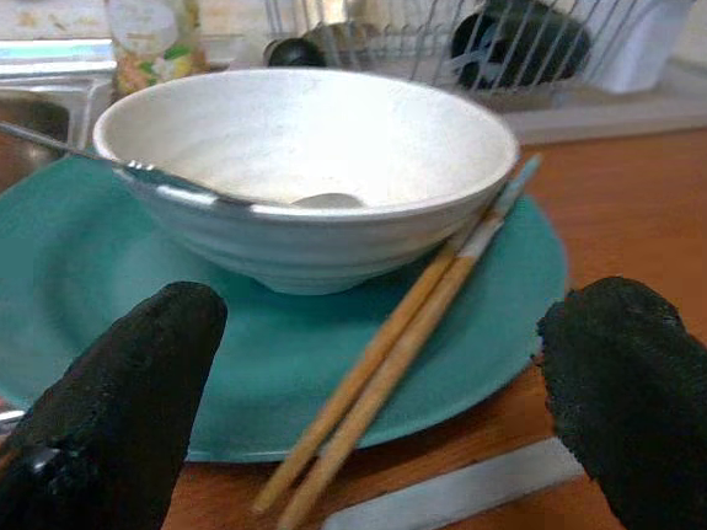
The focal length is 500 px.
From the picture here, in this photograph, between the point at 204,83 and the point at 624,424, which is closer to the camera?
the point at 624,424

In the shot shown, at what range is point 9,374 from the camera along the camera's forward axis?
13.3 cm

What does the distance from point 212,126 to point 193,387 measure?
0.176 meters

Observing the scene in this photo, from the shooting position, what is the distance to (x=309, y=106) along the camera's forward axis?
10.13 inches

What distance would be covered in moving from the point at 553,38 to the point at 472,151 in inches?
10.43

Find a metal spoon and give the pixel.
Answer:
(177,183)

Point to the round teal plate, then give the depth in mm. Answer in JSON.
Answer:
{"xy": [67, 333], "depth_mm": 164}

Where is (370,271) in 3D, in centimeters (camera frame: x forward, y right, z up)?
(16.8, 0.6, -0.2)

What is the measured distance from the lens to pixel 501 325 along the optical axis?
0.567 feet

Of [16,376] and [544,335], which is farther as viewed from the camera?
[16,376]

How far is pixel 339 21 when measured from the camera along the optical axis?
18.00 inches

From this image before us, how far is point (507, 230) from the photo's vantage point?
0.705 feet

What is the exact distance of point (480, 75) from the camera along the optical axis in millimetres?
410

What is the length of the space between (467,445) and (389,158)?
14.7 centimetres

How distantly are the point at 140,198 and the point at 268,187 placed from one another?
10.1cm

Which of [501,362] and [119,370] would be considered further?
[501,362]

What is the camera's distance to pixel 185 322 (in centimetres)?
8.4

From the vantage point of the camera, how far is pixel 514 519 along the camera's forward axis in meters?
0.140

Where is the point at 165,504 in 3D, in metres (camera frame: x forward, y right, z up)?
(0.076, -0.029, -0.037)
